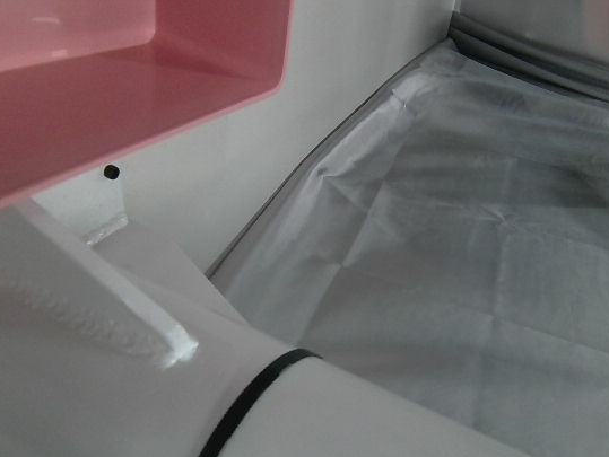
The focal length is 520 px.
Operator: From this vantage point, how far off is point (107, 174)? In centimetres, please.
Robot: 37.6
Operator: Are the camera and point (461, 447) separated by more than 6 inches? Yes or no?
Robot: Yes.
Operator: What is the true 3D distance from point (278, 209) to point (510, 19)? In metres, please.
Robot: 0.905
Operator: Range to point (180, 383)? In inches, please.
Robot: 8.7
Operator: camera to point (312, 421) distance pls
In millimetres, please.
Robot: 217
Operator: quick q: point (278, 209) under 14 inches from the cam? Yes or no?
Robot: No.
